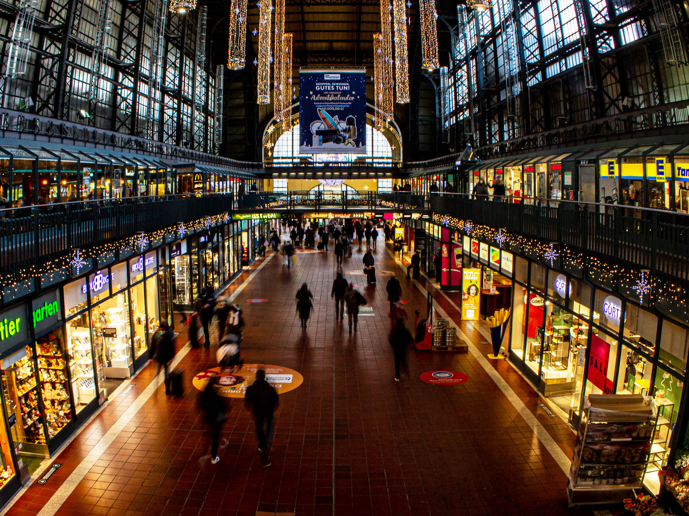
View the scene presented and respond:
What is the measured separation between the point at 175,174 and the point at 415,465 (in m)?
22.5

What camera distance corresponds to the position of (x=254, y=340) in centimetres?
1629

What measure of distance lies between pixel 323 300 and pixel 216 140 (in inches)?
1336

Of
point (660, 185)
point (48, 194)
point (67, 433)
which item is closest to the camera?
point (67, 433)

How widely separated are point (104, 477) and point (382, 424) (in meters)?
5.07

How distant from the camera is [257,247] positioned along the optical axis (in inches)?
1510

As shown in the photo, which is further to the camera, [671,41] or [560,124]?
[560,124]

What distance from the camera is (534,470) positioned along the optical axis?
8.82 metres

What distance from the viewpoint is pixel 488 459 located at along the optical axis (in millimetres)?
9106

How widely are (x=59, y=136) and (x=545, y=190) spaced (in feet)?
64.3

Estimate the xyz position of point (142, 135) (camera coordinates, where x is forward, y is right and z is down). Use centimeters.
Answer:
(3167, -1221, -740)

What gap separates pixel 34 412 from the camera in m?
9.07

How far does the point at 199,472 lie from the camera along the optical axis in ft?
28.0

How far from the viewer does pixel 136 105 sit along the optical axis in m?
29.5

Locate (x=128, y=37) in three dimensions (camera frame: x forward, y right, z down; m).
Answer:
(30.19, -12.50, -12.75)

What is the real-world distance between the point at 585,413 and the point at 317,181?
2340 inches

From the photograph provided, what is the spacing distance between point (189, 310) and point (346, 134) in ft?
37.1

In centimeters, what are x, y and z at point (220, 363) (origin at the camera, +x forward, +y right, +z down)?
(1347, -319, 272)

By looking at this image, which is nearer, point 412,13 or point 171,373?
point 171,373

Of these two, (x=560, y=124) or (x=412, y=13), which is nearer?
(x=560, y=124)

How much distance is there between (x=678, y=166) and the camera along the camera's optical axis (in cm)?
1328

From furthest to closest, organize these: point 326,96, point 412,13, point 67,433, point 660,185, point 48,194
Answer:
point 412,13, point 326,96, point 48,194, point 660,185, point 67,433

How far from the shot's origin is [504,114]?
33.2 m
